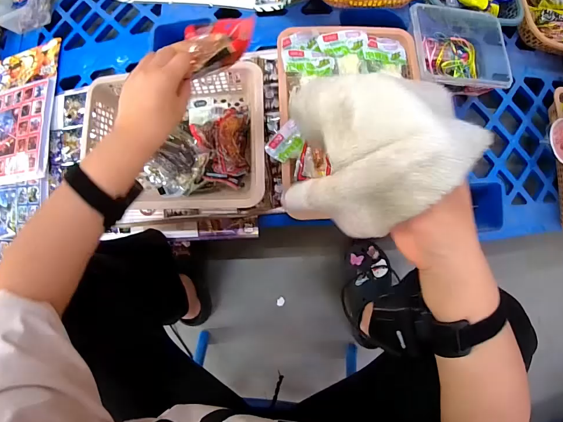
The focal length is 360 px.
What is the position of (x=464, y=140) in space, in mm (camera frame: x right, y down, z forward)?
(104, -39, 182)

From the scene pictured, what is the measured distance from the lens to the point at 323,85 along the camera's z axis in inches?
11.64

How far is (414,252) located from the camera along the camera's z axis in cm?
24.6

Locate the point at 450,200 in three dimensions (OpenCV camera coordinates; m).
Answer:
(0.103, -0.006, 0.203)

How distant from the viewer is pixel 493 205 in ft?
2.148

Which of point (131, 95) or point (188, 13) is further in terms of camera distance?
point (188, 13)

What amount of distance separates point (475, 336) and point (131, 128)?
1.161 feet

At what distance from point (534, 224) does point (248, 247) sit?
67.3 cm

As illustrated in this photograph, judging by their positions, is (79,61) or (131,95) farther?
(79,61)

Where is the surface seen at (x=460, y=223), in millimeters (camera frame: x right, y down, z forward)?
(115, 9, 210)

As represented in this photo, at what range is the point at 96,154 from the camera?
314mm

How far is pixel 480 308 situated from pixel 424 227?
88 mm

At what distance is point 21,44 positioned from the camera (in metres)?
0.687

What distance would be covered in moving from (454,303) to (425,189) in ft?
0.334

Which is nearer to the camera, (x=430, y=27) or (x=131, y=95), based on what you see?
(x=131, y=95)

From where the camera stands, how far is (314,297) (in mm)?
797

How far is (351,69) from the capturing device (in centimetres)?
57.5

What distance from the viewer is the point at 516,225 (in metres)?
0.660

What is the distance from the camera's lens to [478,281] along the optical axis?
8.85 inches

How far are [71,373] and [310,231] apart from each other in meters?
0.633

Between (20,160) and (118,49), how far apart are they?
34.2cm
